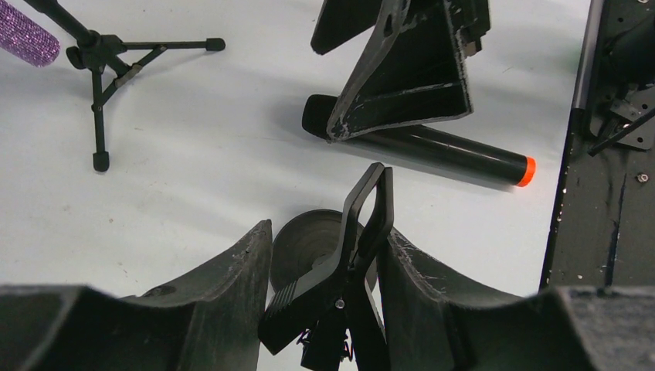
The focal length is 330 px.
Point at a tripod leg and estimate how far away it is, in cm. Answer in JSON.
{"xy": [101, 156], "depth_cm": 35.4}
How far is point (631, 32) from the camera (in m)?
0.352
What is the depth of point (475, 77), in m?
0.384
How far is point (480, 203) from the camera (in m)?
0.358
